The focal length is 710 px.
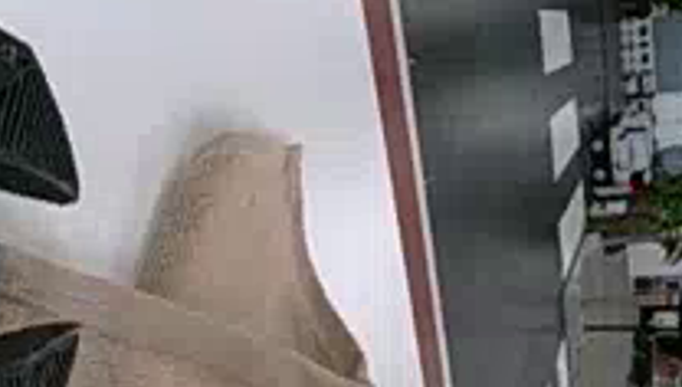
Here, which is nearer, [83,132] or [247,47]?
[83,132]

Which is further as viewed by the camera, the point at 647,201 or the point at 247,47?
the point at 647,201

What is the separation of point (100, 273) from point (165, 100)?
3.05 inches

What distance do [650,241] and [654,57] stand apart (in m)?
5.755

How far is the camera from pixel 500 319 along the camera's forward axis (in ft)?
13.974

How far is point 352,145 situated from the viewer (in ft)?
1.464

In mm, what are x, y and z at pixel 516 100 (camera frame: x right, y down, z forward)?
(1215, -639, 5050)

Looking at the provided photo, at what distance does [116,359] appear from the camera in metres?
0.240

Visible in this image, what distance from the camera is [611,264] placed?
28.297 ft

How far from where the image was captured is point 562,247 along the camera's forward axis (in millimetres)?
6501

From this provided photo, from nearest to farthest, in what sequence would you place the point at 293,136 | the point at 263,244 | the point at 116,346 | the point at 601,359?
the point at 116,346 → the point at 263,244 → the point at 293,136 → the point at 601,359

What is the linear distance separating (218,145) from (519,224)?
4.826 meters

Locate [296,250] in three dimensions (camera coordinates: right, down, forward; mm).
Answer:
(-22, 29, 350)

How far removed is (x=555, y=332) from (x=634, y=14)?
8.466 meters

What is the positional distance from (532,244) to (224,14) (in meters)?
5.212

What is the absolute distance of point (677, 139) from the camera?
12741 millimetres

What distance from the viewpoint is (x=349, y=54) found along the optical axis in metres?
0.452

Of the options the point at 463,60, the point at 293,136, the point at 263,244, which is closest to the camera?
the point at 263,244

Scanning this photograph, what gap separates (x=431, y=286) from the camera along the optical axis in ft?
10.162

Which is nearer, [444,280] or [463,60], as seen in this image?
[444,280]

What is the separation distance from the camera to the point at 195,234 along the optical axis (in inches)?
11.25

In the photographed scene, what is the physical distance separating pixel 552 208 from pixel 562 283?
72.5cm

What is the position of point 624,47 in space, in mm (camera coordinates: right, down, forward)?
(4855, -2476, 12562)
